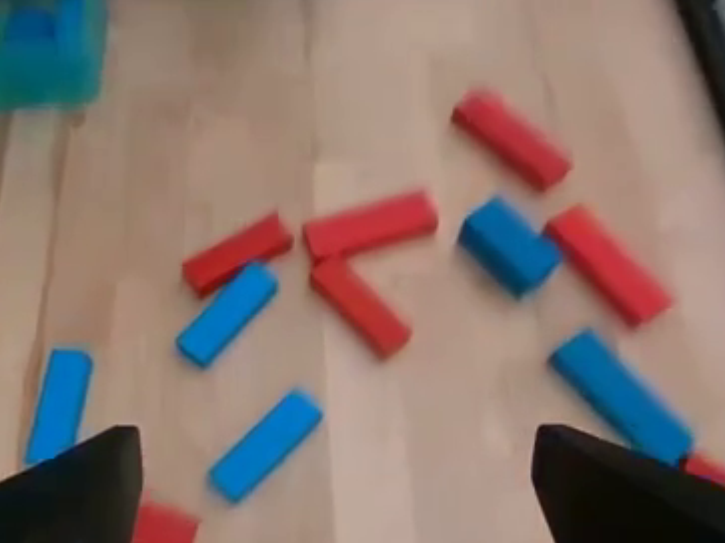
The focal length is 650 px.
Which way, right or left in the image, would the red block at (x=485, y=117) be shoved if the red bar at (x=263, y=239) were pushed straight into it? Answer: right
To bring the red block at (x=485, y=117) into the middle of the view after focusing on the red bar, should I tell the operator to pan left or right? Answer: right
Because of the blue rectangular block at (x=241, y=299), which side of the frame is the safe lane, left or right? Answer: right
